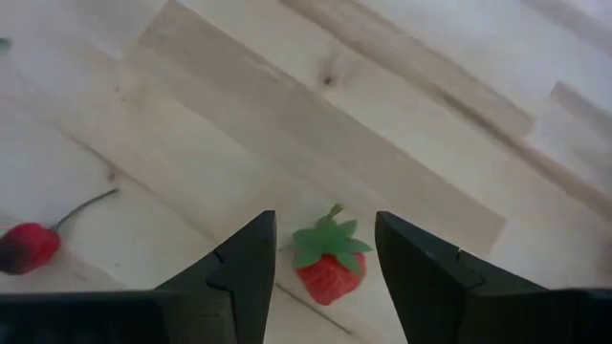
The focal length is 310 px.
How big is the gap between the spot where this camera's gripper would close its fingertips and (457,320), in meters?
0.052

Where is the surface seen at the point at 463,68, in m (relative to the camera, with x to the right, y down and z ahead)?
(0.094, -0.061, 0.183)

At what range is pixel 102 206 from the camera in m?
0.164

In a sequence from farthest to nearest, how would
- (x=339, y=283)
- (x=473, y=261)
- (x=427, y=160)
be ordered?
(x=427, y=160), (x=339, y=283), (x=473, y=261)

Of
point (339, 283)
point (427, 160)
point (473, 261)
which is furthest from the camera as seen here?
point (427, 160)

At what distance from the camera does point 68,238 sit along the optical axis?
0.162m

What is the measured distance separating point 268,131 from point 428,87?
0.097 metres

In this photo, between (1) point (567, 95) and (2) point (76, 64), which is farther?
(1) point (567, 95)

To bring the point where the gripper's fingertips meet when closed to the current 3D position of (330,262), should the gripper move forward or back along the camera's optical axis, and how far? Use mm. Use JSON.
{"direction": "forward", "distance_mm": 52}

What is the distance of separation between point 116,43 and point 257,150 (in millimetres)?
94

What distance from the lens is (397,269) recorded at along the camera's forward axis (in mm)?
90

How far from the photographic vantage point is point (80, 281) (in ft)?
0.530

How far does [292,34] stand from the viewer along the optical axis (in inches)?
6.97

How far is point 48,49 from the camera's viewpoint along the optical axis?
16.2 cm

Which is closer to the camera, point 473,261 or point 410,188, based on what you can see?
point 473,261

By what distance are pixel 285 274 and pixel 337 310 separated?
3.5 cm

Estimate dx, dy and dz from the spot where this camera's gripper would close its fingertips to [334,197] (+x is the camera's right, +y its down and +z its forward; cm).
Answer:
(0.6, -0.4, 6.5)

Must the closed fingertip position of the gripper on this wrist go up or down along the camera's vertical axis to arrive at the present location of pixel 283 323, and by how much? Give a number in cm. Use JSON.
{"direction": "down", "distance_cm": 6.4}

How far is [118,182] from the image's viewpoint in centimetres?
16.5

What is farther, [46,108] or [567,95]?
[567,95]

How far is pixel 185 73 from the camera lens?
0.560 ft

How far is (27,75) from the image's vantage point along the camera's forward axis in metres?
0.164

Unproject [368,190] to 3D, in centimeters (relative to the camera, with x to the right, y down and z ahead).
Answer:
(3.6, 1.0, 17.6)

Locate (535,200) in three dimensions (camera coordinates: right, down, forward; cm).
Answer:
(13.6, 1.7, 18.2)

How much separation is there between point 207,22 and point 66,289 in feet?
0.524

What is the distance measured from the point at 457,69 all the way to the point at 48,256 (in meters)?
0.245
